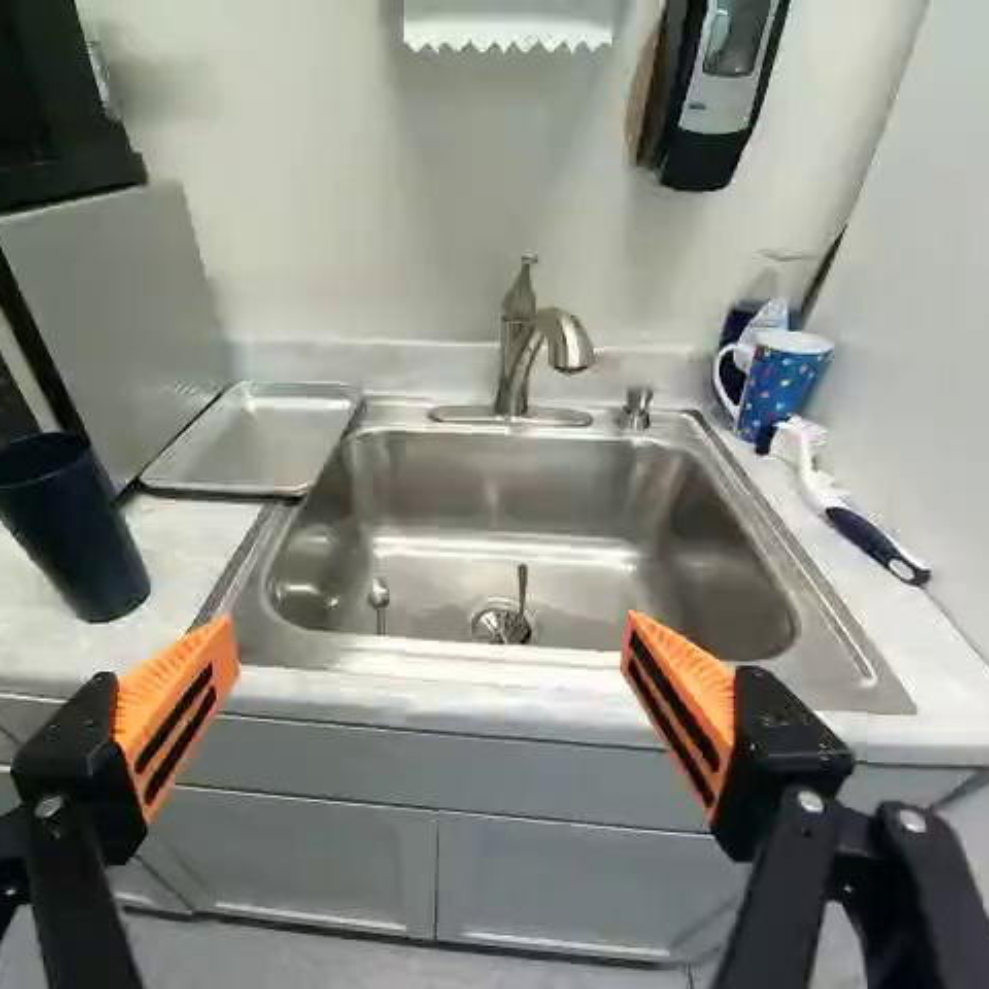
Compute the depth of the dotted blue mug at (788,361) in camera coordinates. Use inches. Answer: 26
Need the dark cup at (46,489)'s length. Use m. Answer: 0.18
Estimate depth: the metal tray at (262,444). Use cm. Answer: 74
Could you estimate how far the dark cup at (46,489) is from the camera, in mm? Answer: 380
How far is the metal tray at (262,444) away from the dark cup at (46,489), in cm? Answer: 38
